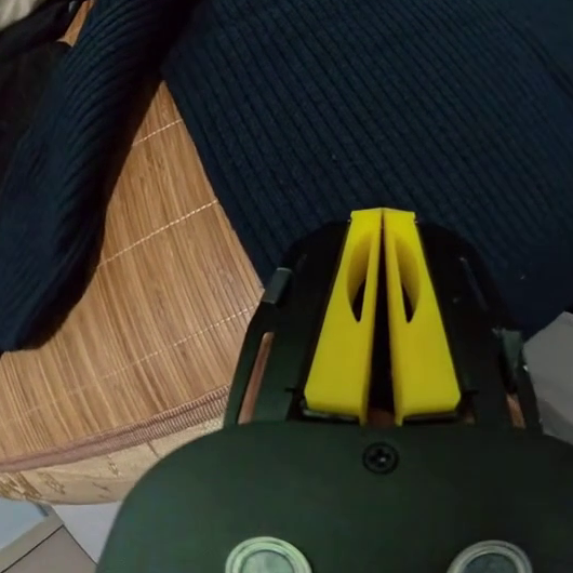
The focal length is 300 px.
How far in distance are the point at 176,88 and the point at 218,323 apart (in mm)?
197

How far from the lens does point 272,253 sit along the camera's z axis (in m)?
0.205

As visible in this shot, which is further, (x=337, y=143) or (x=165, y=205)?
(x=165, y=205)

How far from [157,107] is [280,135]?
0.422 feet

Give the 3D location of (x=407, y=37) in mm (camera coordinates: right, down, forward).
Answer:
(92, -215, 190)

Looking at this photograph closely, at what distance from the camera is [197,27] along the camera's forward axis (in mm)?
225

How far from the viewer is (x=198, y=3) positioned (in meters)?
0.226

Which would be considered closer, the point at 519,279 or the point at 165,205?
the point at 519,279

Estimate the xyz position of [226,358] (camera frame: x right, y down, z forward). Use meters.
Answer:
(-0.044, 0.052, 0.224)

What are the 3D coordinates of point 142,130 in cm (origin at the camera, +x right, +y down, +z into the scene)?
(-13.8, -12.8, 24.1)

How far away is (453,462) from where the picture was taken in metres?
0.047

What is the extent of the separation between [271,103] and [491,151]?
0.585 ft

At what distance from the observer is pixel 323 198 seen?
0.200 metres

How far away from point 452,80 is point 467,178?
9.2 centimetres

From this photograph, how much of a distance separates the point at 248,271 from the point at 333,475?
179 mm

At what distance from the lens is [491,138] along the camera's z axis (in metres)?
0.177

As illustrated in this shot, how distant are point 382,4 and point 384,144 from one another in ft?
0.521

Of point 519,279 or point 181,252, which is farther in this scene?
point 181,252

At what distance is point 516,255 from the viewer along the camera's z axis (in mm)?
175

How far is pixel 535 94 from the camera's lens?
0.542 feet

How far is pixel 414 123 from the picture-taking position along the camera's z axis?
0.190m
